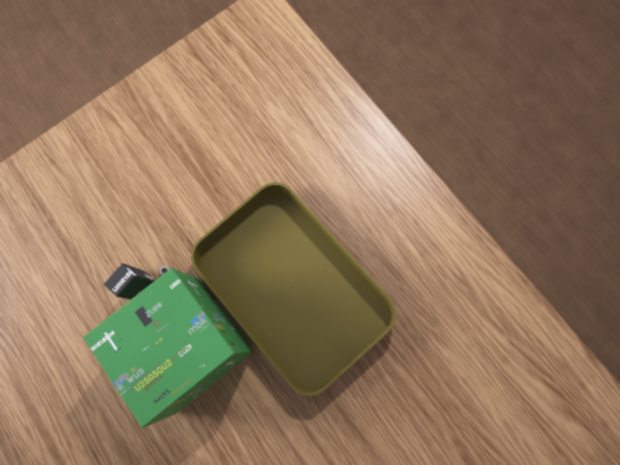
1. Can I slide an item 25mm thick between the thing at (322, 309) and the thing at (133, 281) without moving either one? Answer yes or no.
yes
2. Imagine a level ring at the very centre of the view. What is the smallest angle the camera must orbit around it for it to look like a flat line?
77 deg
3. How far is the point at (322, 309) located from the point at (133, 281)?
182mm
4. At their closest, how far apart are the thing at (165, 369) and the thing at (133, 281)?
21mm
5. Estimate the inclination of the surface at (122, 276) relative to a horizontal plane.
0 deg
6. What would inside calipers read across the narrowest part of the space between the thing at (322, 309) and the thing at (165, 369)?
6mm
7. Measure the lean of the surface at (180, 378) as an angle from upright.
90 deg
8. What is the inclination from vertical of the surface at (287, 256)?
90 deg
